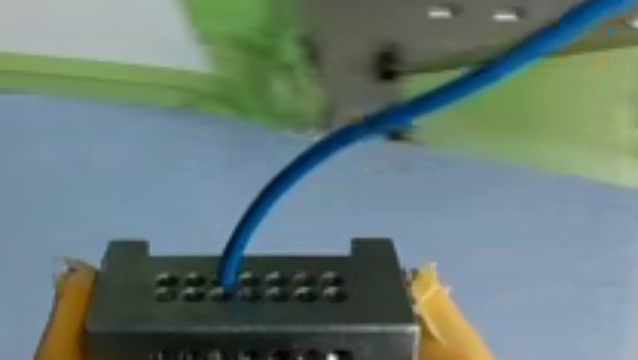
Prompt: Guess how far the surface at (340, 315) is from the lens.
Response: around 11.7cm

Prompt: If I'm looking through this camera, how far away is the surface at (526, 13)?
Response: around 30.0cm

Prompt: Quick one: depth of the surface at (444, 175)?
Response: around 40.9cm

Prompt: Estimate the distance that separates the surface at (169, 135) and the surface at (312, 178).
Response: around 6.8cm

